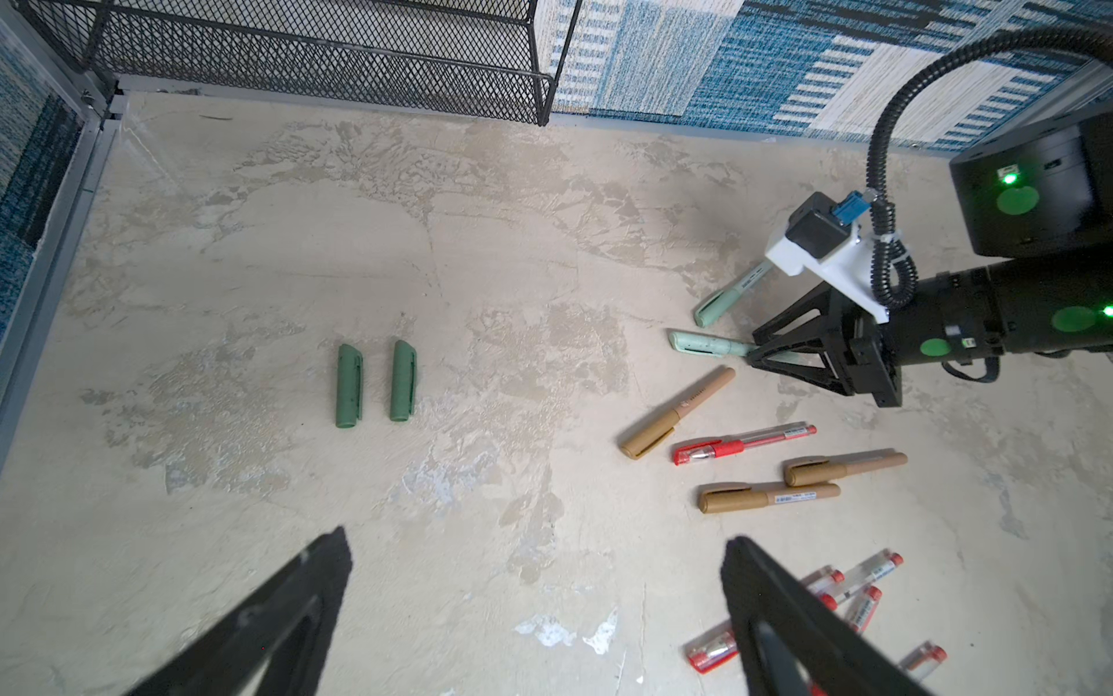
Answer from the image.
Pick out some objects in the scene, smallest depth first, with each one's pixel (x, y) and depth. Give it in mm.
- dark green pen cap: [350, 361], 290 mm
- dark green pen cap: [404, 375], 294 mm
- brown marker: [715, 501], 307 mm
- brown marker: [643, 441], 314 mm
- red pen: [716, 448], 327 mm
- brown marker: [803, 474], 332 mm

